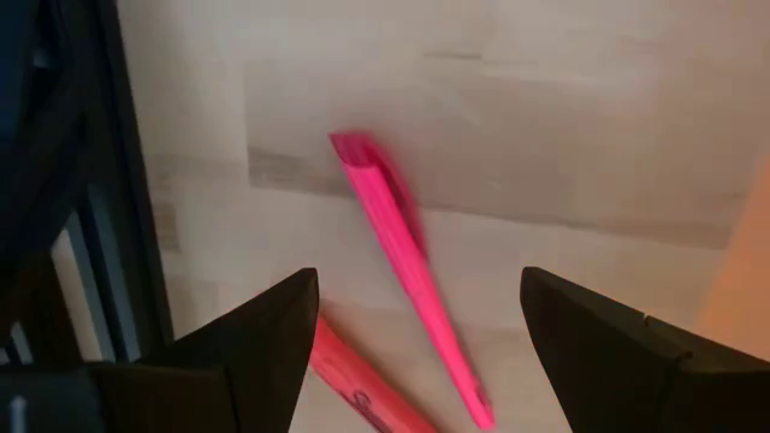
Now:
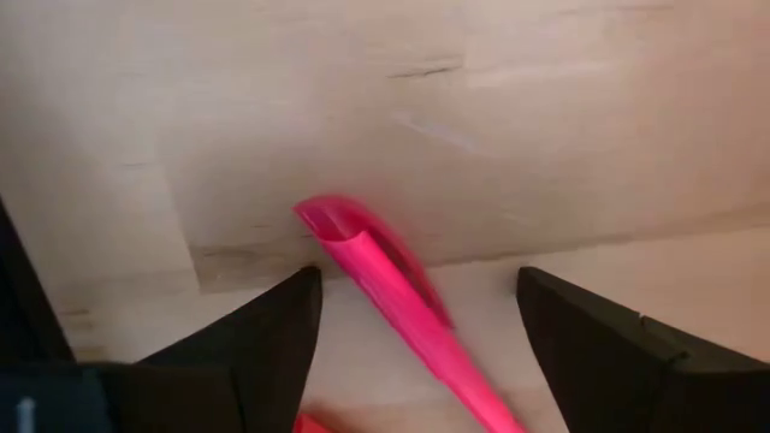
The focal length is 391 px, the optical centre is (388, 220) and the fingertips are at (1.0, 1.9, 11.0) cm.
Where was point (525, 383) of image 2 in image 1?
[474, 320]
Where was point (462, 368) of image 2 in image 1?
[429, 297]
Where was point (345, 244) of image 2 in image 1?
[360, 172]
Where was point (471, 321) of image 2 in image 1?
[441, 256]
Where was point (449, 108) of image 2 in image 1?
[465, 88]
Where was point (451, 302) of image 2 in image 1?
[430, 238]
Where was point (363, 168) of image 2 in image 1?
[388, 118]
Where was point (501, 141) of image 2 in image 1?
[499, 122]
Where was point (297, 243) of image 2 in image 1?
[326, 162]
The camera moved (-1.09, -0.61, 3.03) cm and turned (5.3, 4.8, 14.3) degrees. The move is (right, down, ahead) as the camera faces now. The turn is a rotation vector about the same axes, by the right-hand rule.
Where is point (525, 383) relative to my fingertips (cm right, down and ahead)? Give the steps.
Match in image 1: (474, 320)
Lens distortion: small
With the camera's turn undone = (474, 320) rotated by (-5.3, -4.8, -14.3) degrees = (469, 336)
Disparity in x = 469 − 525 = -56 px
Pixels from centre = 469 − 388 = 81 px
Depth = (focal length × move right − pixels from centre × move ahead) / disparity = (391 × (-1.09) − 81 × 3.03) / (-56) = (-426.19 − 245.43) / (-56) = -671.62 / (-56) = 12.0 cm
Right of the camera = (x − centre x) × depth / focal length = (525 − 388) × 12.0 / 391 = 4.2 cm
Down from the camera = (y − centre y) × depth / focal length = (383 − 220) × 12.0 / 391 = 5.0 cm
From the fingertips = (right, down, depth) − fingertips = (4.2, 5.0, 12.0) − (1.0, 1.9, 11.0) = (3.2, 3.1, 1.0) cm
Would closing now pinch that exact spot? no
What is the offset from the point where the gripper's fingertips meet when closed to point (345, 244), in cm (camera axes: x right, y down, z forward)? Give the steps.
Match in image 1: (360, 172)
Lens distortion: small
With the camera's turn undone = (360, 172) rotated by (-5.3, -4.8, -14.3) degrees = (321, 220)
Disparity in x = 321 − 345 = -24 px
Pixels from centre = 321 − 388 = -67 px
Depth = (focal length × move right − pixels from centre × move ahead) / disparity = (391 × (-1.09) − (-67) × 3.03) / (-24) = (-426.19 − (-203.01)) / (-24) = -223.18 / (-24) = 9.3 cm
Right of the camera = (x − centre x) × depth / focal length = (345 − 388) × 9.3 / 391 = -1.0 cm
Down from the camera = (y − centre y) × depth / focal length = (244 − 220) × 9.3 / 391 = 0.6 cm
From the fingertips = (right, down, depth) − fingertips = (-1.0, 0.6, 9.3) − (1.0, 1.9, 11.0) = (-2.0, -1.3, -1.7) cm
Would closing now pinch that exact spot? no
